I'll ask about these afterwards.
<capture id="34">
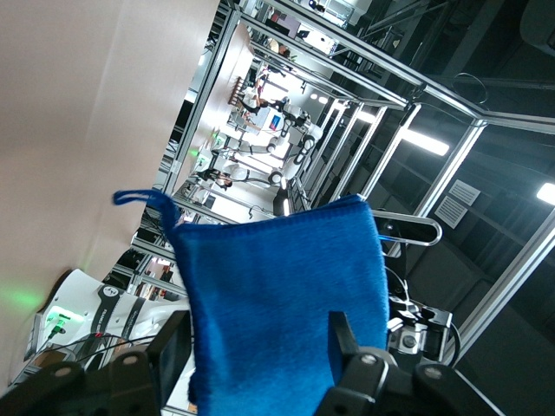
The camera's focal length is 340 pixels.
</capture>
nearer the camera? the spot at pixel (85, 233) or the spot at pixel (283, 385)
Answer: the spot at pixel (283, 385)
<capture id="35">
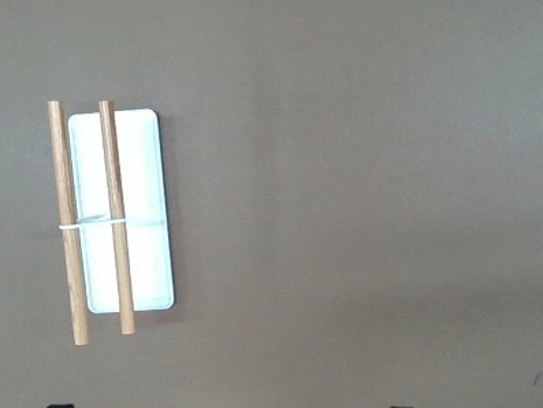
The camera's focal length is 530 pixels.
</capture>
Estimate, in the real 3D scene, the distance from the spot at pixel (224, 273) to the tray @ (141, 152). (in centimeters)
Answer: approximately 17.6 cm
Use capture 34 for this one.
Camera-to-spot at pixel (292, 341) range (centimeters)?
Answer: approximately 16.5 cm
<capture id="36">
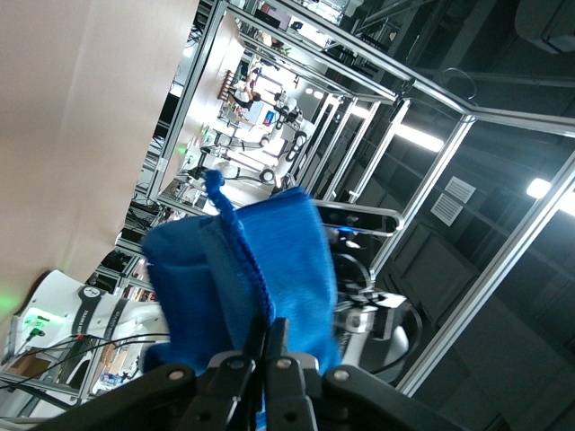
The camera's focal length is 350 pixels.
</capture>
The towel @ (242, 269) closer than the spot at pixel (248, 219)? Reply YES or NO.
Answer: YES
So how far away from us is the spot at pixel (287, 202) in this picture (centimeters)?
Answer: approximately 20.3 cm
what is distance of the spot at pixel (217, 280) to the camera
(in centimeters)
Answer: approximately 16.3 cm
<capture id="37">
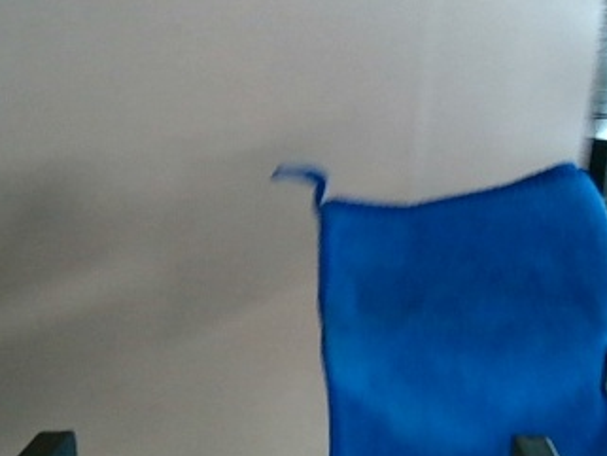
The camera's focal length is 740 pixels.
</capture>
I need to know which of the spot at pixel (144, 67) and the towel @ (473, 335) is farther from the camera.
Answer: the spot at pixel (144, 67)
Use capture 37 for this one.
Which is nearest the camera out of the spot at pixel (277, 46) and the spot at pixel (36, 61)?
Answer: the spot at pixel (36, 61)
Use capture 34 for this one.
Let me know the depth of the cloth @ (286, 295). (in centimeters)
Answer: approximately 16.6 cm
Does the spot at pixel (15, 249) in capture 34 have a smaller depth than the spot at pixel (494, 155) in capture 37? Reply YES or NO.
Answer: YES
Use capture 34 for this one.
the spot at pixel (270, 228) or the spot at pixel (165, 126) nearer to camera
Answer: the spot at pixel (270, 228)
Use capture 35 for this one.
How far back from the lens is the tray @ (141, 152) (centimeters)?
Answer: approximately 63.5 cm
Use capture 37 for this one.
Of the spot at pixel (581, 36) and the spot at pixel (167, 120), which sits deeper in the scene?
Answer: the spot at pixel (581, 36)
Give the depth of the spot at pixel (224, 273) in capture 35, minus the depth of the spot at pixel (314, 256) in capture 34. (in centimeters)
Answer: 47.4 cm
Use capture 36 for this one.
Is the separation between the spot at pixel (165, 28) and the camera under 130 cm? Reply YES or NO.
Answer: YES
